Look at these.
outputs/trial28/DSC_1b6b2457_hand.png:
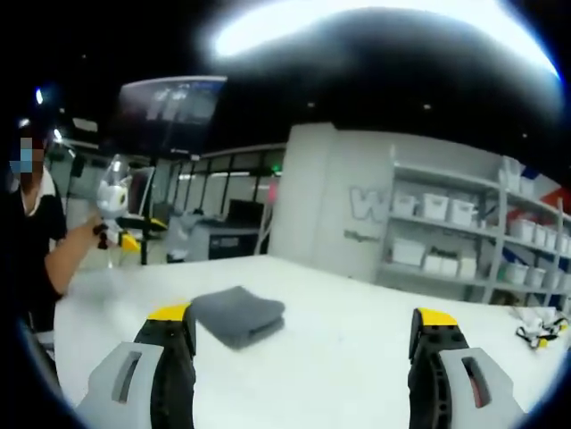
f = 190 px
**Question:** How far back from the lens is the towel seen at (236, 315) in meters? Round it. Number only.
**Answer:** 0.4

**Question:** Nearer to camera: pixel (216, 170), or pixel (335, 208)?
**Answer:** pixel (335, 208)

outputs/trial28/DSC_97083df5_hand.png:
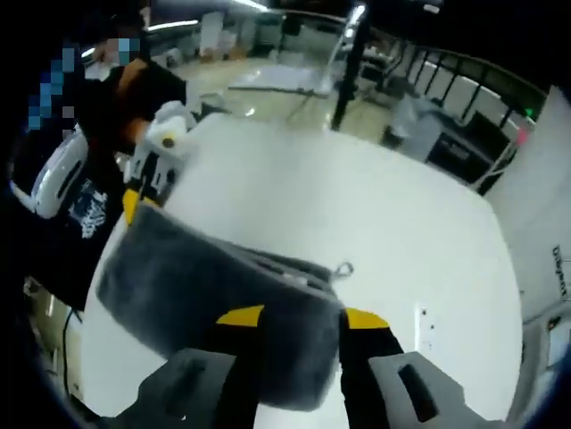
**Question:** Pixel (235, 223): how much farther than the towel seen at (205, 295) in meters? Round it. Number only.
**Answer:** 0.1

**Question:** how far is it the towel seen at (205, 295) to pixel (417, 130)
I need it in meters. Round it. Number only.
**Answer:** 2.3

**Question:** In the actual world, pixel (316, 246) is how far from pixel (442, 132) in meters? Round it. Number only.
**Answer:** 1.9

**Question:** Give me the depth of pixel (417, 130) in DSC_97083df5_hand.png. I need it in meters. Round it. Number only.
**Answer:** 1.6

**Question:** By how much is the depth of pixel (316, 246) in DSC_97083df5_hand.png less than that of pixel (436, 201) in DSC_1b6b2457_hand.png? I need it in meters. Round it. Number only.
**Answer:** 1.3

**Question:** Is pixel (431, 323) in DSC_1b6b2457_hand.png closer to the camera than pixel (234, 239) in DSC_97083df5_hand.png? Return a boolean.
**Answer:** True

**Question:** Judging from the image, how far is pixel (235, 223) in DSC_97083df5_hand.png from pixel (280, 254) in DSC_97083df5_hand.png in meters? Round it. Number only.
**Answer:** 0.1

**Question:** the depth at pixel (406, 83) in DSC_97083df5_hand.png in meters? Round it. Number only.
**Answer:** 3.3

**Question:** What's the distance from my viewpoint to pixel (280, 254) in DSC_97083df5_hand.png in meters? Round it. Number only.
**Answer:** 0.3

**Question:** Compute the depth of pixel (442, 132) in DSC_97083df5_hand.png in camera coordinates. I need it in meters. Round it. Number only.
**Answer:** 1.3

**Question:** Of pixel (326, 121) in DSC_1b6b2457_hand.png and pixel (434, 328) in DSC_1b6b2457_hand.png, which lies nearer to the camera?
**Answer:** pixel (434, 328) in DSC_1b6b2457_hand.png

